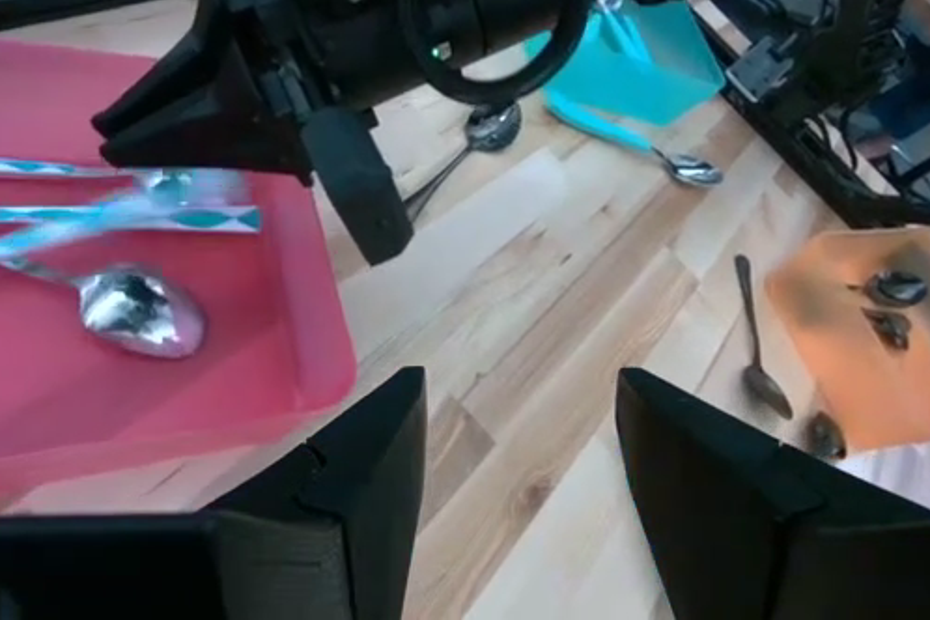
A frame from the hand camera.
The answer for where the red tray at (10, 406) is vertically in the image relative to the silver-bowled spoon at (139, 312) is down.
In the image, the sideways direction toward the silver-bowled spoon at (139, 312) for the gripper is left.
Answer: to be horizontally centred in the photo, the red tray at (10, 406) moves right.
